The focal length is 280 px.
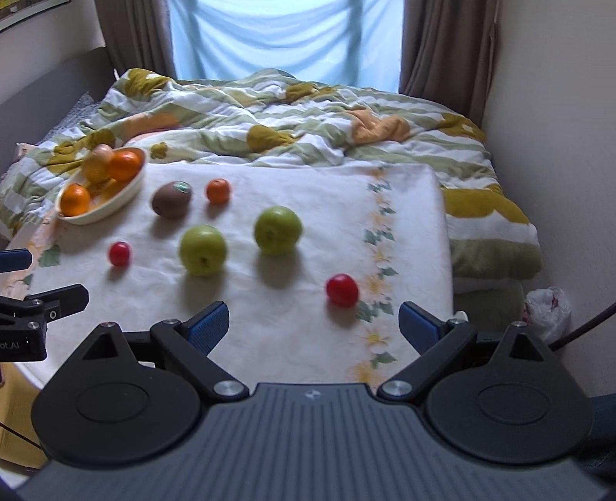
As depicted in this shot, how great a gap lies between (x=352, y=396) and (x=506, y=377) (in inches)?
1.56

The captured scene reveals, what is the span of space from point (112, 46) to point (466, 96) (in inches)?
77.82

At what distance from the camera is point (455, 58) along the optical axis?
101.6cm

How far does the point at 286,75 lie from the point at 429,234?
121.5 centimetres

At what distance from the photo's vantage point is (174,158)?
0.78 metres

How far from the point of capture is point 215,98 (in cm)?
93.3

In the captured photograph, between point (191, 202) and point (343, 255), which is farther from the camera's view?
point (191, 202)

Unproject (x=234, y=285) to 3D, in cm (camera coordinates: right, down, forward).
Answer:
(-7.9, 5.0, 28.6)

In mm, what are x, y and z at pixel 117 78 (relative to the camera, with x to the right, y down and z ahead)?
(-1208, -989, 1281)

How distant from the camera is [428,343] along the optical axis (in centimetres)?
10.0

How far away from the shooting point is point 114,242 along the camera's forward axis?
324 millimetres

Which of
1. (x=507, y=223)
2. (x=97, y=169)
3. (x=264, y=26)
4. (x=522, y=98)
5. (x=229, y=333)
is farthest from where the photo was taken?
(x=264, y=26)

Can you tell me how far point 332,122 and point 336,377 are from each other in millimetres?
735

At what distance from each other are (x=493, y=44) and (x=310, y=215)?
3.938 feet

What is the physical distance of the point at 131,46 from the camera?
1.10 metres

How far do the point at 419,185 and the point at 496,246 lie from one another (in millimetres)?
218

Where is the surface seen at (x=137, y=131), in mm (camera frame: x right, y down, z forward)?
(-640, -391, 870)

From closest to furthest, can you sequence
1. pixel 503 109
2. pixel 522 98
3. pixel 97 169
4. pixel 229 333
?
pixel 229 333, pixel 97 169, pixel 522 98, pixel 503 109

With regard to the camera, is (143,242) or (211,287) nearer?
(211,287)

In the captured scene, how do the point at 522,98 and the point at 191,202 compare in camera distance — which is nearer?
the point at 191,202

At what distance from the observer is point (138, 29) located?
103.6 cm

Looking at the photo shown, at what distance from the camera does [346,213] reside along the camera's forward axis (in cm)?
35.7

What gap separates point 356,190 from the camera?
0.39 metres
